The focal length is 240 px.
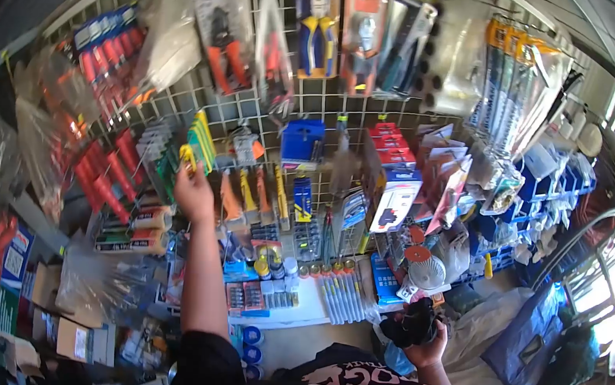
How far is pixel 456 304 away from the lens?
1.241 metres

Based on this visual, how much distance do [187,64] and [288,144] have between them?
0.315m

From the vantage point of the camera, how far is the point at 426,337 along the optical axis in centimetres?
40.8

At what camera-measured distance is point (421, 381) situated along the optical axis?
0.388m

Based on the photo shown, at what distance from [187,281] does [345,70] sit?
54.1cm

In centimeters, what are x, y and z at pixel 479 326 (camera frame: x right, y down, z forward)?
(101.6, 78.4, 99.1)

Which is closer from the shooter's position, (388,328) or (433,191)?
(388,328)

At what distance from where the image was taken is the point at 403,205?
1.829 feet

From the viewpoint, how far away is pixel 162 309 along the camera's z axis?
939 millimetres

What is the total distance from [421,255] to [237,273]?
0.839 meters

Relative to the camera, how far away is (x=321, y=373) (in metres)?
0.356

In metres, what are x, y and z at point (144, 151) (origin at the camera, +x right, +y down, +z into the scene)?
(-0.374, -0.097, 0.458)

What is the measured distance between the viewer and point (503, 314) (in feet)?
3.125

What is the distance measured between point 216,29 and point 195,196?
1.045 feet

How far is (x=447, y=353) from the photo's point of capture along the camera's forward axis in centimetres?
103.2

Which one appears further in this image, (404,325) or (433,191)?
(433,191)

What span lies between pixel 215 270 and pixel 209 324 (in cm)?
11.2

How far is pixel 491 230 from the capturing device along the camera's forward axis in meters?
0.878

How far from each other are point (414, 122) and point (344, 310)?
961 mm

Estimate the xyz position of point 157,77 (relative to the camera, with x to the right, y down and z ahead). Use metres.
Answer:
(-0.232, -0.180, 0.289)
